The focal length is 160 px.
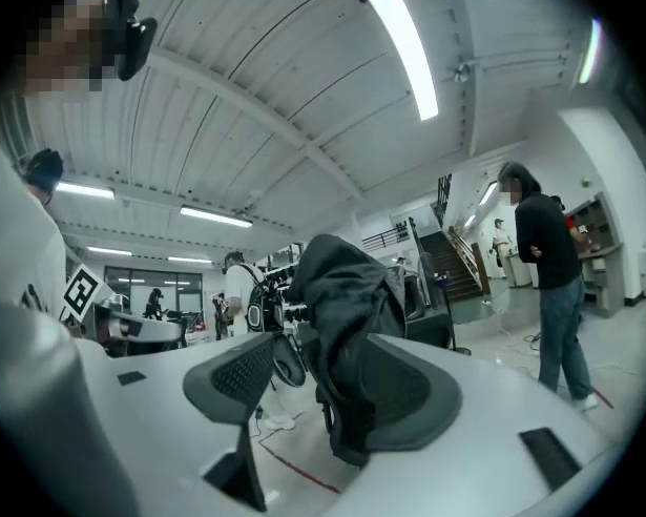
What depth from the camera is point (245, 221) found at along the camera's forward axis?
2.55 m

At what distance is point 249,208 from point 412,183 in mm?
3067

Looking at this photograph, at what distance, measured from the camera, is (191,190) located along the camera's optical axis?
1934mm

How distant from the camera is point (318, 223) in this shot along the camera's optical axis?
3.57m

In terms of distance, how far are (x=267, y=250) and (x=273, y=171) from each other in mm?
2991

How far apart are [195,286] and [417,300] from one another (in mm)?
6563

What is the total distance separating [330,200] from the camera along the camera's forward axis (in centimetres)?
309.9

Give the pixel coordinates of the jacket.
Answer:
[341,294]

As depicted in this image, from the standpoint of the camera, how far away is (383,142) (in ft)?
5.99

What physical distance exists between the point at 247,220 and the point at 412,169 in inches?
122.38

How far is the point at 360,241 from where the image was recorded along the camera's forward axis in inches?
119.48

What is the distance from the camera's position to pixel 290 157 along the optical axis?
1894mm

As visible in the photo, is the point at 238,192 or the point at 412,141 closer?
the point at 412,141

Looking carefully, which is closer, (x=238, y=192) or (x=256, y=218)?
(x=238, y=192)

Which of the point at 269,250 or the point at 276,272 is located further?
the point at 269,250

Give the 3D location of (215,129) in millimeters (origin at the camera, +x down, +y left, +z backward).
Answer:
(-1406, 1167, -1219)

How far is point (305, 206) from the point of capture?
315.5 centimetres

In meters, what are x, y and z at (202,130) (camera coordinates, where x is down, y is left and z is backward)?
(-1.392, 1.315, -1.161)
